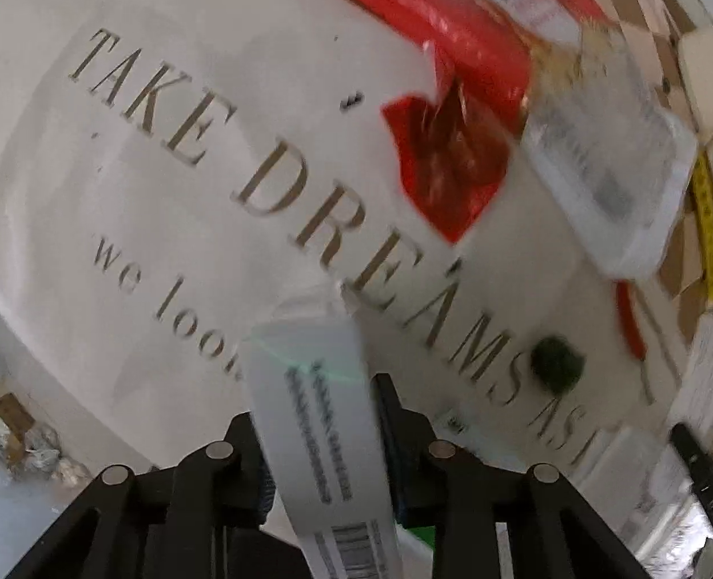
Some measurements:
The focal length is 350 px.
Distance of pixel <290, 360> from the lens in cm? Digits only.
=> 6.5
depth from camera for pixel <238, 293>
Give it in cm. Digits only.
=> 11.5
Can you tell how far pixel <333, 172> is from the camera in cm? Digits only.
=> 11.3
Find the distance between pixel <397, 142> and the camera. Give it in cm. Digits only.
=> 11.1
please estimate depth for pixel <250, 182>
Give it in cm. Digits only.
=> 11.0
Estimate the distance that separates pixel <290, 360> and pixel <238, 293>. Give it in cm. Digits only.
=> 5.9
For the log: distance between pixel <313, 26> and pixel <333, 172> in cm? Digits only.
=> 6.1
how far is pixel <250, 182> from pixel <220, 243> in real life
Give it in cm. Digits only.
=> 2.3
